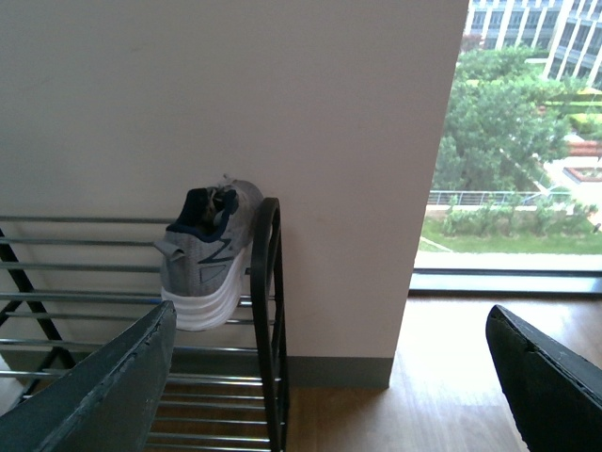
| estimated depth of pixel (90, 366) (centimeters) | 7 |
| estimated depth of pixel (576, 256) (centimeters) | 117 |
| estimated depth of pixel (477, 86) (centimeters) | 85 |
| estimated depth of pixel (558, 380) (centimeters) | 7 |
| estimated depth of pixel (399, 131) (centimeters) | 52 |
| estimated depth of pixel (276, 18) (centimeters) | 44 |
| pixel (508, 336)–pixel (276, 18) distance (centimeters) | 46 |
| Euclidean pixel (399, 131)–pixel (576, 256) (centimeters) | 100 |
